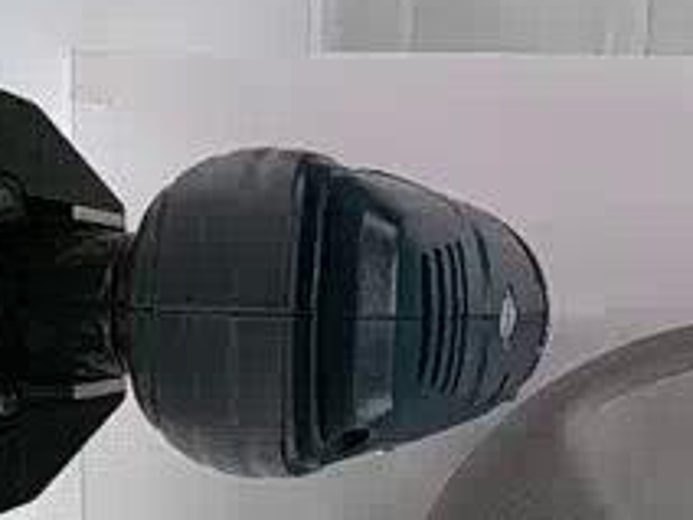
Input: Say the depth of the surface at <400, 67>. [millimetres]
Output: 306 mm
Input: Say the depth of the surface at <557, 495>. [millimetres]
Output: 226 mm
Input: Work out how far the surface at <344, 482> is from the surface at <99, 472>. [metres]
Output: 0.116 m
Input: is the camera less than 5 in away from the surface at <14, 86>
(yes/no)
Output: no
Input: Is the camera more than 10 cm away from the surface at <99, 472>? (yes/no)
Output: yes
